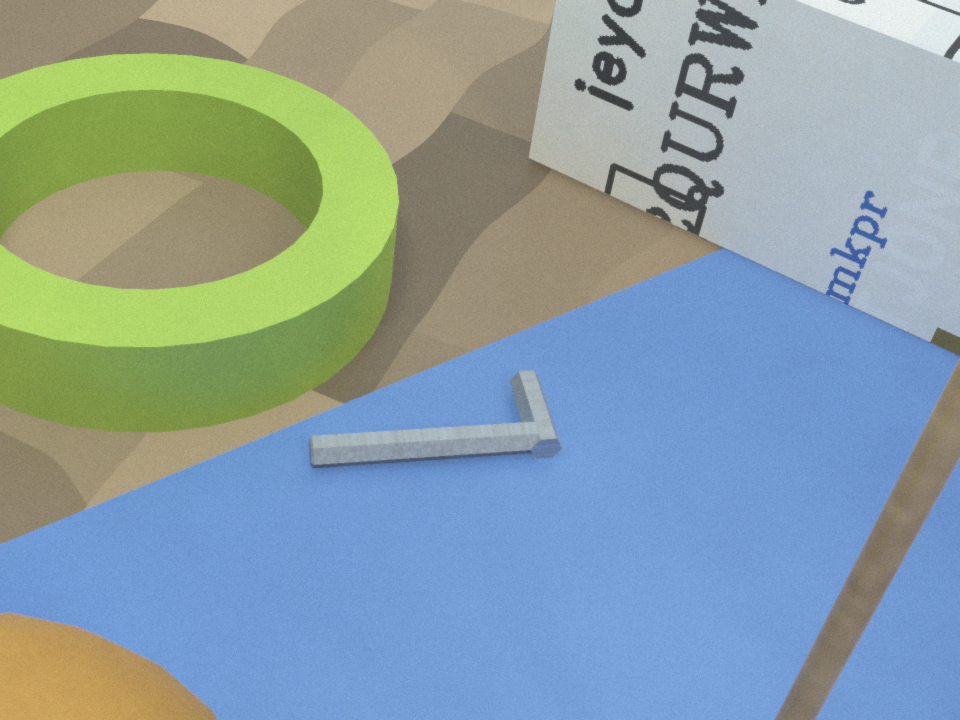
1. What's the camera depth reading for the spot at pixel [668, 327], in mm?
Roughly 307 mm.
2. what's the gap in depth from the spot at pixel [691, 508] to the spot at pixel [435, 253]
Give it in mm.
Roughly 53 mm.
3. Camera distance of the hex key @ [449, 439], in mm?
Roughly 263 mm.
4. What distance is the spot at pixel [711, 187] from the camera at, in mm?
Roughly 324 mm.
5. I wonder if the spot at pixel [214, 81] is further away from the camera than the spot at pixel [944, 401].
Yes.
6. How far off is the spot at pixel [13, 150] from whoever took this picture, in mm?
Roughly 298 mm.
